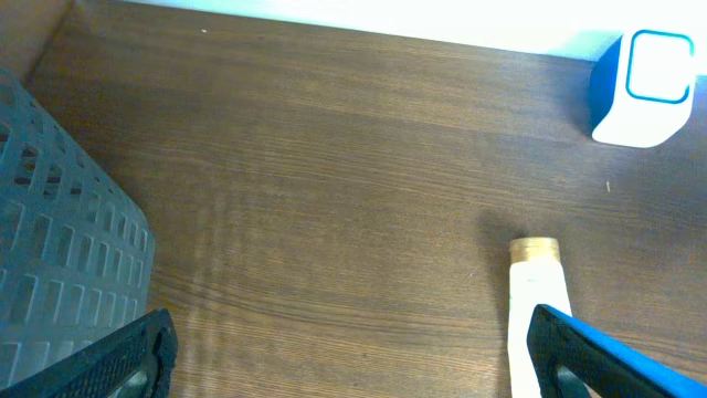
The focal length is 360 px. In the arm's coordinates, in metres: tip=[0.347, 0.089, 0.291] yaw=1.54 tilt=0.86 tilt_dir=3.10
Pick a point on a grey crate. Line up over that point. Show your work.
Grey crate: pixel (77, 241)
Spot straight below the gripper: (347, 345)
Offset right in the image ≈ -0.202 m
Offset up in the image ≈ 0.067 m
Image right, in the arm's axes = (cos(yaw), sin(yaw)) = (cos(1.54), sin(1.54)) = (0.031, 1.000)
Image up, in the arm's axes = (-sin(yaw), cos(yaw)) = (-1.000, 0.031)
Move = offset right · image right + offset up · image up = -0.202 · (0.031, 1.000) + 0.067 · (-1.000, 0.031) = (-0.073, -0.200) m
Goal = tip + move = (0.347, 0.089) + (-0.073, -0.200) = (0.274, -0.111) m
Length of the move = √((-0.073)² + (-0.200)²) = 0.213 m
Lined up already (within 0.02 m)? 0.213 ≥ 0.02, so no
